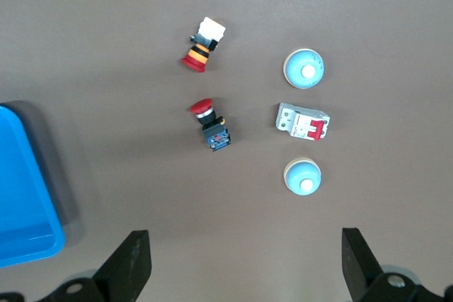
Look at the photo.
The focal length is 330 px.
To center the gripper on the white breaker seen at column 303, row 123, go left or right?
Right
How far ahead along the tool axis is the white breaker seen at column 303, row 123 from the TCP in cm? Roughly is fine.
32 centimeters
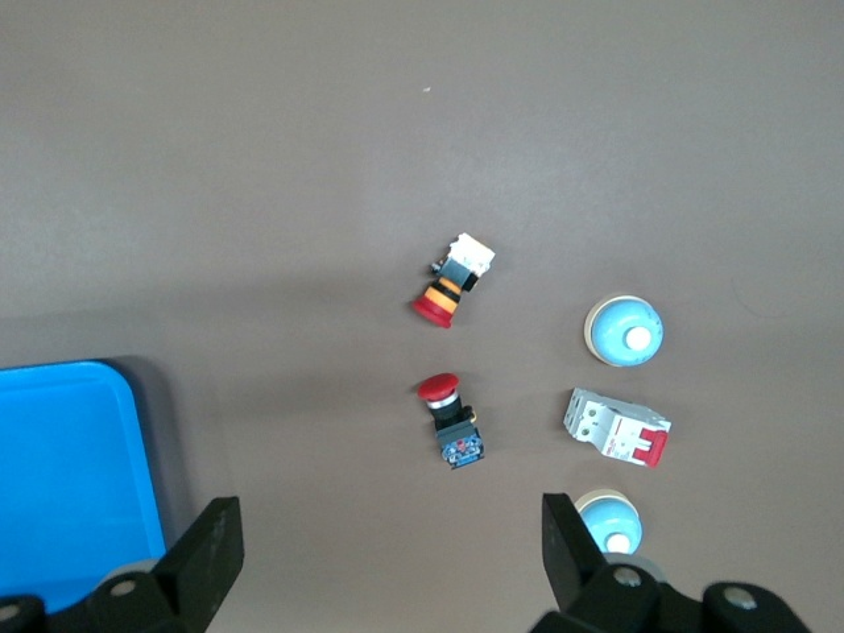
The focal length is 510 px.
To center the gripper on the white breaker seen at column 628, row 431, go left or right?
Right
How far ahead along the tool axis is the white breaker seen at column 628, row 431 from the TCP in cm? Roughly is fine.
24 centimeters
